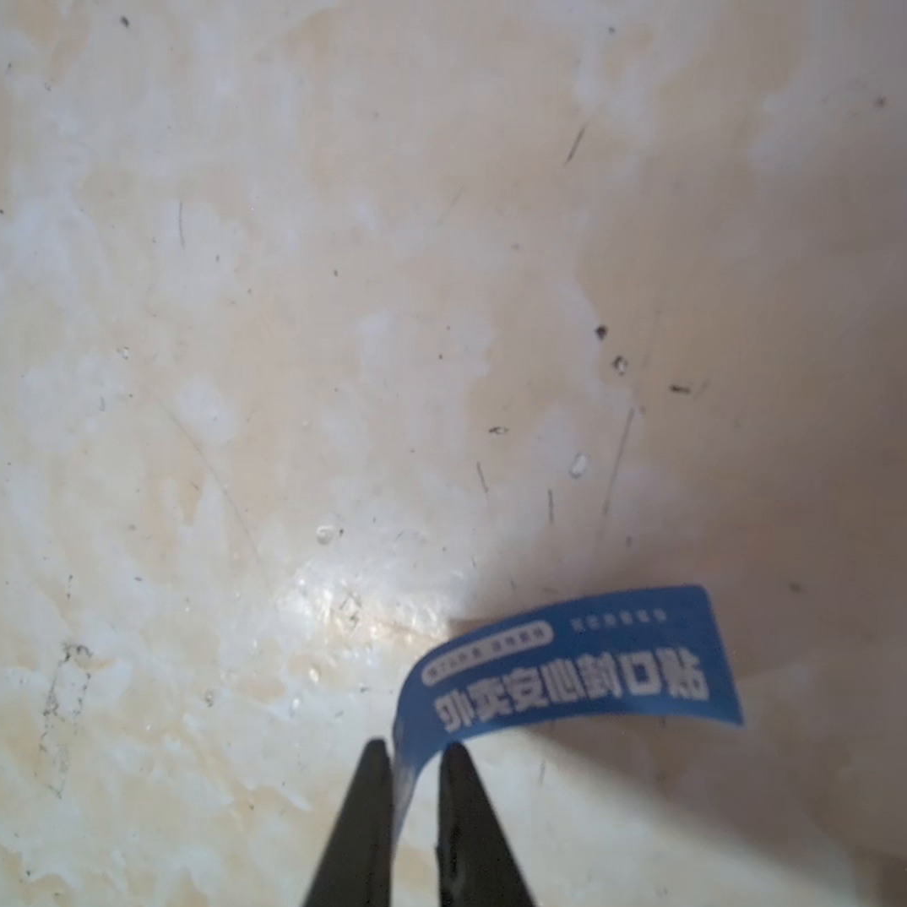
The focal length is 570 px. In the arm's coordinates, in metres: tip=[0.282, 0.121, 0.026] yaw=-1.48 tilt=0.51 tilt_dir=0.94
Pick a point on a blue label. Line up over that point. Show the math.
Blue label: at (567, 661)
Spot straight below the gripper: (440, 723)
Offset right in the image ~ 0.024 m
Offset up in the image ~ 0.016 m
Image right, in the arm's axes = (cos(yaw), sin(yaw)) = (cos(-1.48), sin(-1.48)) = (0.091, -0.996)
Image up, in the arm's axes = (-sin(yaw), cos(yaw)) = (0.996, 0.091)
Move = offset right * image right + offset up * image up = 0.024 * (0.091, -0.996) + 0.016 * (0.996, 0.091) = (0.018, -0.022) m
New position = tip + move = (0.282, 0.121) + (0.018, -0.022) = (0.300, 0.099) m
Distance to move = sqrt(0.018**2 + (-0.022)**2) = 0.028 m
Lined up already (within 0.02 m)? 0.028 >= 0.02, so no
